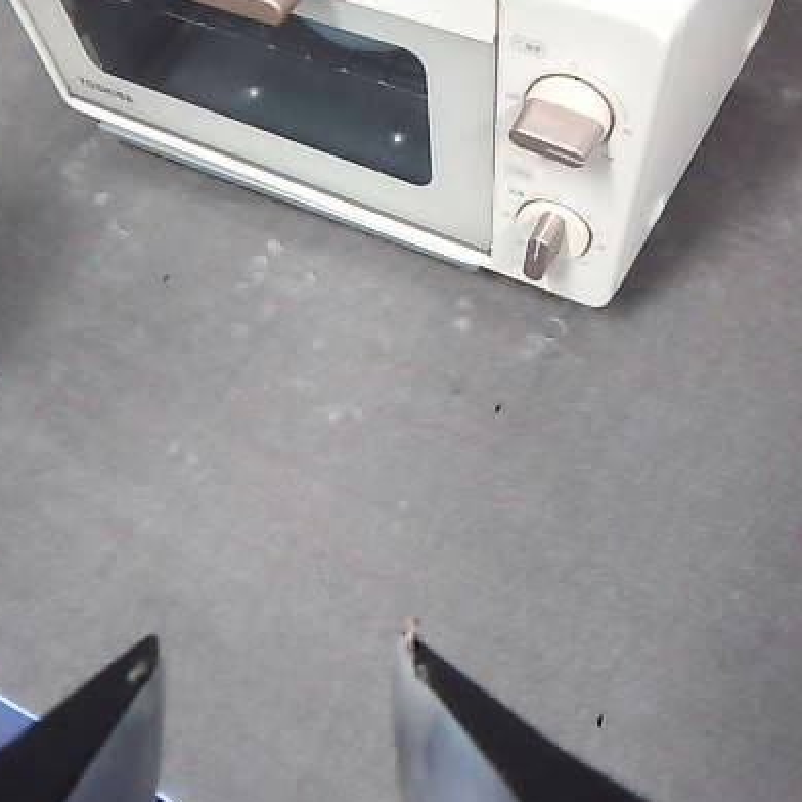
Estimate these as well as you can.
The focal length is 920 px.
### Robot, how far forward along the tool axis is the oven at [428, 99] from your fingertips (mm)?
329 millimetres

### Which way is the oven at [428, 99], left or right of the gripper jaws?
Right

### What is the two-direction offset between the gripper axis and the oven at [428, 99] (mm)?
67 millimetres to the right, 82 millimetres up

